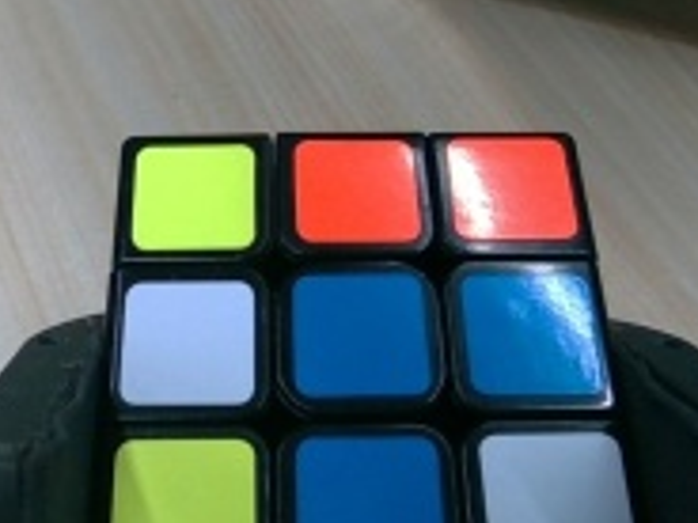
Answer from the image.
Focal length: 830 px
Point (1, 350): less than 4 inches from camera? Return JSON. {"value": false}
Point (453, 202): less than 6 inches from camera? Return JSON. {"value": true}
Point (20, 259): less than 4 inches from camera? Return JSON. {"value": false}
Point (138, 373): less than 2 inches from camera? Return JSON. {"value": false}
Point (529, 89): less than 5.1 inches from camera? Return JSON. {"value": false}
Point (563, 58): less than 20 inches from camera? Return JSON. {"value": true}
